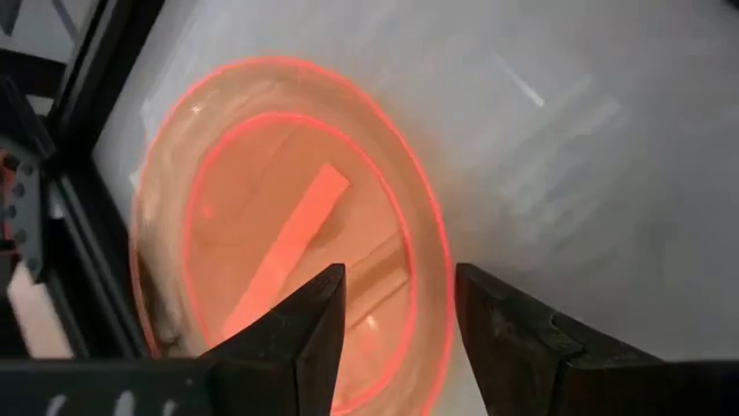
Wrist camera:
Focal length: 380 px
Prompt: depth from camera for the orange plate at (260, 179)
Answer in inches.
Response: 6.7 in

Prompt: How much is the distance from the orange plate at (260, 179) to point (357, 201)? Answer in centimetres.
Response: 5.3 cm

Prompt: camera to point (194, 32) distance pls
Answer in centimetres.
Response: 19.1 cm

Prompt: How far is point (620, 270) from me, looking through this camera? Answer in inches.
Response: 4.1 in

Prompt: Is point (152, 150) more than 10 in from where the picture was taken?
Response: no

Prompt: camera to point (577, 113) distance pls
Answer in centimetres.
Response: 10.7 cm

